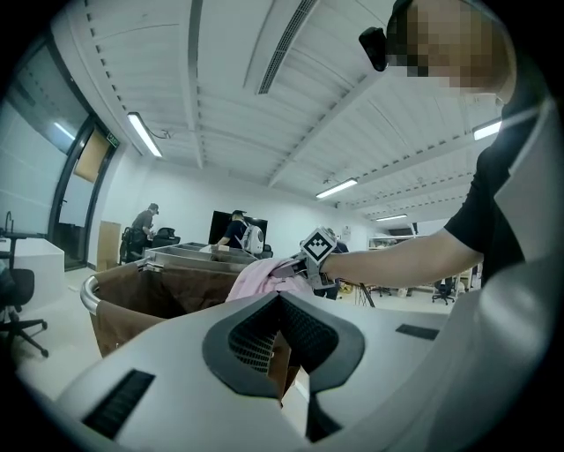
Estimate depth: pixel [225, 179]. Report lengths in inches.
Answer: roughly 128 in
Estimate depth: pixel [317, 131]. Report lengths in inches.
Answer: roughly 67 in
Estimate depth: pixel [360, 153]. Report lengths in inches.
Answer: roughly 83 in
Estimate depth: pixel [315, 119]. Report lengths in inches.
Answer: roughly 64 in
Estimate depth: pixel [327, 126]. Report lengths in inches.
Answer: roughly 60 in
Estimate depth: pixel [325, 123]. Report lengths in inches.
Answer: roughly 60 in
